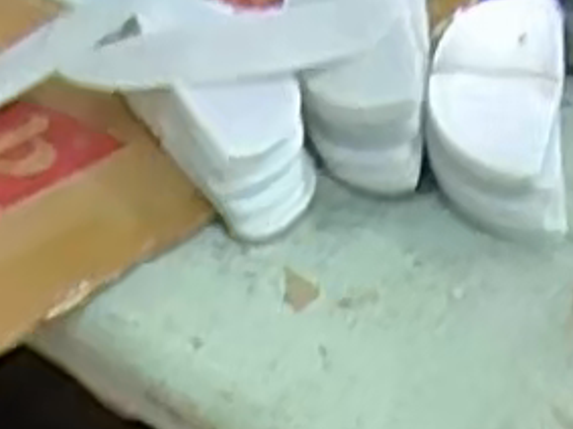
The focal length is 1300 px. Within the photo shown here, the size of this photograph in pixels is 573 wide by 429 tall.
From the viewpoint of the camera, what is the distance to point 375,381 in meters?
0.61

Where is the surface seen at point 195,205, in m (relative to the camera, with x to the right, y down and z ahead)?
(-0.051, -0.005, 0.730)

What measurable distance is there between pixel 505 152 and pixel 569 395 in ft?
0.50

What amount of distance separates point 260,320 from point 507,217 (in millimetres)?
153

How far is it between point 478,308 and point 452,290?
20mm

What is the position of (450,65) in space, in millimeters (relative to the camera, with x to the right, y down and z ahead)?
(100, -91, 814)

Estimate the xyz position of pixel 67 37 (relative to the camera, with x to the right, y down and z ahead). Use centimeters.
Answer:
(-14.2, -11.5, 83.7)

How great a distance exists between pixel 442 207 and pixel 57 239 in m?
0.22

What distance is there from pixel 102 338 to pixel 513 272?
0.22 meters

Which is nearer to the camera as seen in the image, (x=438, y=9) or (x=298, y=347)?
(x=298, y=347)

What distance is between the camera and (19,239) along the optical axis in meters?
0.68

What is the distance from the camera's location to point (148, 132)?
0.78 m

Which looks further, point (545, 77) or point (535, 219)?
point (545, 77)

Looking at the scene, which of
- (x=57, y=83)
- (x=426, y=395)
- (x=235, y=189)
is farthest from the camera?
(x=57, y=83)

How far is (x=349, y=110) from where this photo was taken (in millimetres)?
739

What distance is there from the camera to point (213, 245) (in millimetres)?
699

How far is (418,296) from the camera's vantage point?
673mm

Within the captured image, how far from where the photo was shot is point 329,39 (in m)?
0.78

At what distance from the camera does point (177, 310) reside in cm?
64.8

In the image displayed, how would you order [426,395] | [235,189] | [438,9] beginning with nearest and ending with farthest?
[426,395]
[235,189]
[438,9]

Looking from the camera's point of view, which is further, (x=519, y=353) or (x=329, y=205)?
(x=329, y=205)

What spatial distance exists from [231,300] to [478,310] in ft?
0.41

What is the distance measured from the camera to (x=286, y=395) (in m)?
0.60
